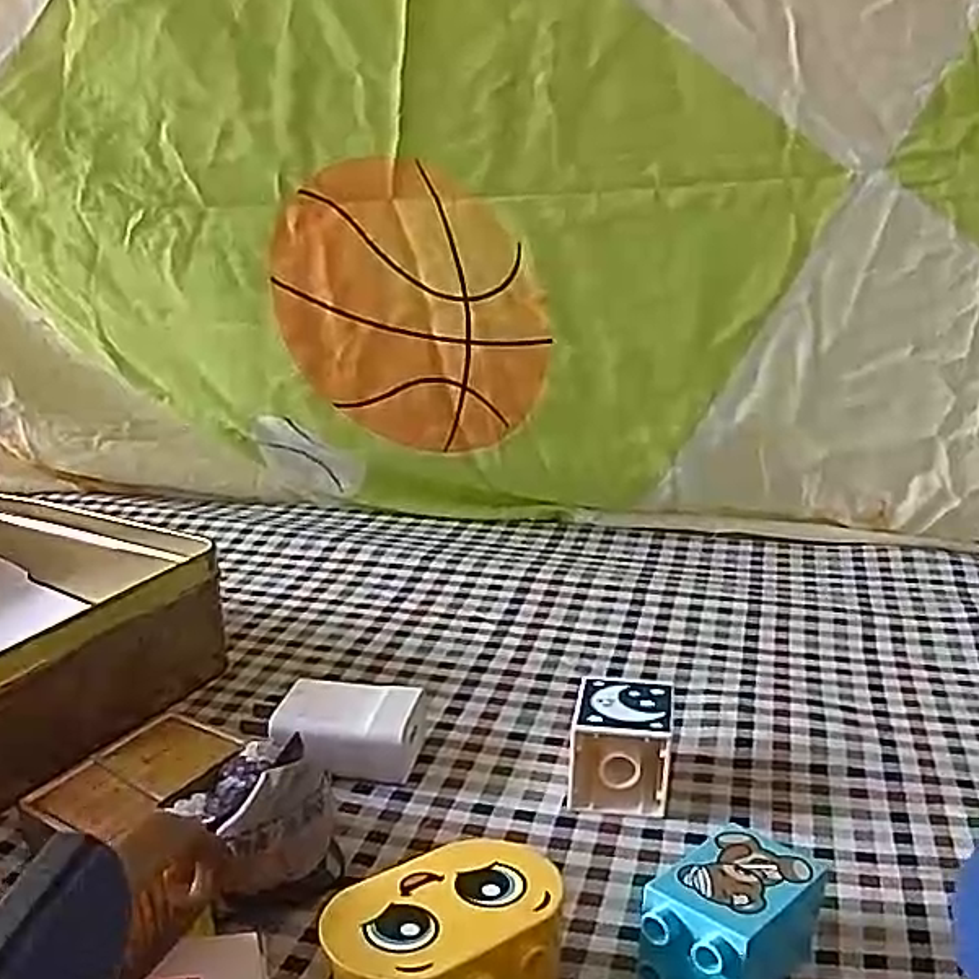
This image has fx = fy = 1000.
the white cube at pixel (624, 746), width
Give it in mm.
33 millimetres.
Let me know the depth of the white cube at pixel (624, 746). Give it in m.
0.308 metres.
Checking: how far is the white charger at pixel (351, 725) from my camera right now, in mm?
320 millimetres.
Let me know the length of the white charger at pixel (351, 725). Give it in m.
0.052 metres.
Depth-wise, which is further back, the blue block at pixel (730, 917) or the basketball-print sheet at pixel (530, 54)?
The basketball-print sheet.
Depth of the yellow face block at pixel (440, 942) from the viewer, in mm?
210 millimetres.
